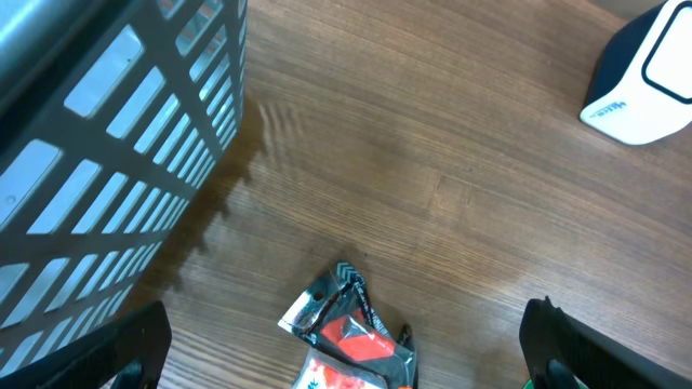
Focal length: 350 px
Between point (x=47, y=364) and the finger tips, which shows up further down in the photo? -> point (x=47, y=364)
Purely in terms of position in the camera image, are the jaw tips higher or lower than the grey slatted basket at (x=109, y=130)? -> lower
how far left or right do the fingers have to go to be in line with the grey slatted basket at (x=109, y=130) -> 7.4 cm to the left
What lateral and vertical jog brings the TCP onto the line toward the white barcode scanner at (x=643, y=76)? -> 29.4 cm to the right and 2.7 cm up
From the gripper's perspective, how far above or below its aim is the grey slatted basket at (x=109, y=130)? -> 4.3 cm up
